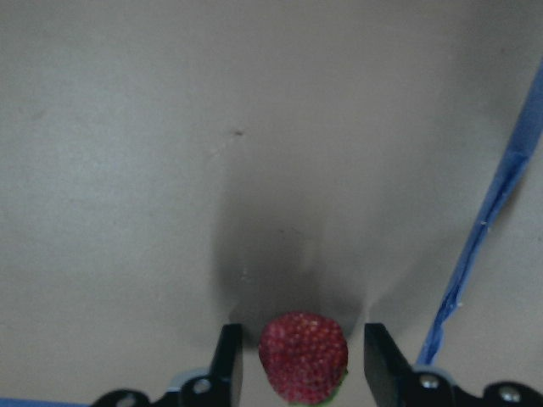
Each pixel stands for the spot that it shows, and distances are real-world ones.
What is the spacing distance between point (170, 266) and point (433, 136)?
0.322ft

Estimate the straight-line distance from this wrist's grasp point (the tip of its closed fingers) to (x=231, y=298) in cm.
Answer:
3.9

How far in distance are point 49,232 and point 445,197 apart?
13.3 centimetres

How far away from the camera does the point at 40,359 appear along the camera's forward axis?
15.0 centimetres

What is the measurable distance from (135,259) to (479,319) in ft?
0.44

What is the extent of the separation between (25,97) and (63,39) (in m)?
0.02

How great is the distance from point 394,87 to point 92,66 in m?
0.09

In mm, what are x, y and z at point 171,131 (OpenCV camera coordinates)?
(-31, -22, 120)

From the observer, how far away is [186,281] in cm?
14.1

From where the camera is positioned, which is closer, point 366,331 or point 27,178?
point 27,178

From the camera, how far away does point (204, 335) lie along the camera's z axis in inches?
5.92

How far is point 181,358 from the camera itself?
0.506ft

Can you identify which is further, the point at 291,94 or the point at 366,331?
the point at 366,331

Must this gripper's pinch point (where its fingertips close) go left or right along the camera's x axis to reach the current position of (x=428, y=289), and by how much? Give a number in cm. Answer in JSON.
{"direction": "right", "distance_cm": 4.7}

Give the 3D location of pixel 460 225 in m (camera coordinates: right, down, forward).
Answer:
(0.066, 0.007, 0.139)

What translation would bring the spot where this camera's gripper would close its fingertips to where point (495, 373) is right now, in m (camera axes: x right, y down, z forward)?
(0.083, 0.014, 0.007)

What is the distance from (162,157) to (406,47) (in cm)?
8.0

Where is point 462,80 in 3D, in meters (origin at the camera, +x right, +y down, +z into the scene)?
(0.058, -0.038, 0.119)

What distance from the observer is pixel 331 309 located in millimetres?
150

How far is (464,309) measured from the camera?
153 millimetres

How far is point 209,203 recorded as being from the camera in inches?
5.10

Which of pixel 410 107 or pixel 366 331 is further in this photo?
pixel 366 331

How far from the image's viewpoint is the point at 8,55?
109mm

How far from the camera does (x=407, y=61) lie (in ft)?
0.38
